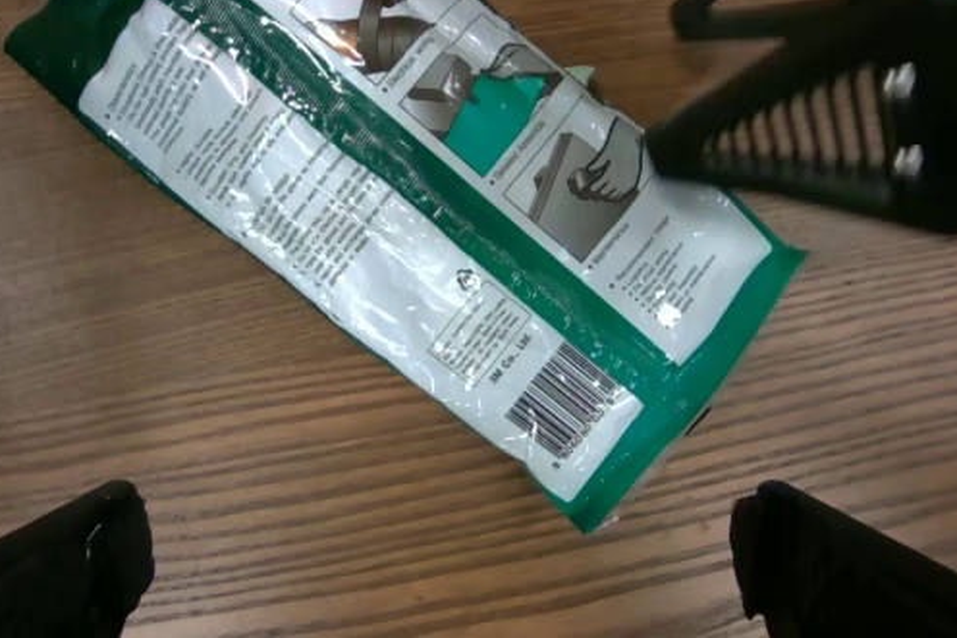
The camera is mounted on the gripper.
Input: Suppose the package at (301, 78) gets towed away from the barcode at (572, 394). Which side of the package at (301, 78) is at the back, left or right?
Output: right
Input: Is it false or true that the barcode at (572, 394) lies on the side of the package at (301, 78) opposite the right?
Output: false
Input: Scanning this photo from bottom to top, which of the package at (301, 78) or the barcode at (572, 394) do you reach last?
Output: the package
